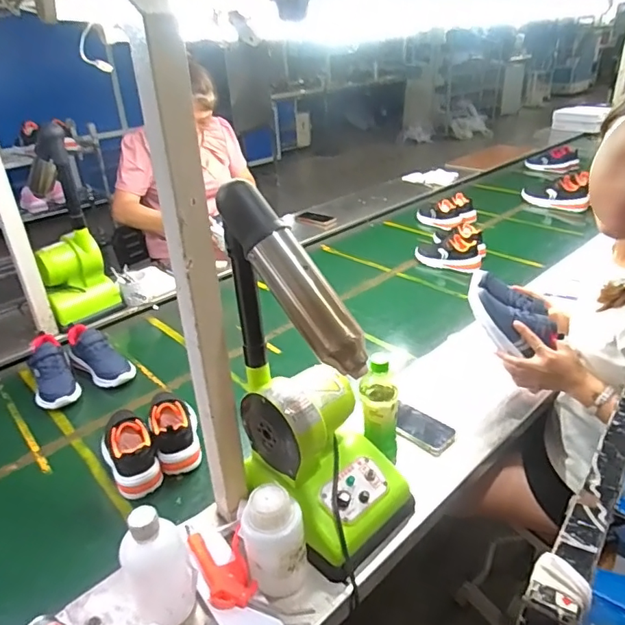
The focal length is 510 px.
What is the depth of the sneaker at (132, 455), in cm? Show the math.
Edges: (115, 412), (144, 497)
Physical size across the line of sight ≈ 16.8 cm
Apparent size = √((144 - 115)² + (497 - 412)²) = 90 px
Depth = focal length × physical size / apparent size = 510 × 16.8 / 90 = 95.2 cm
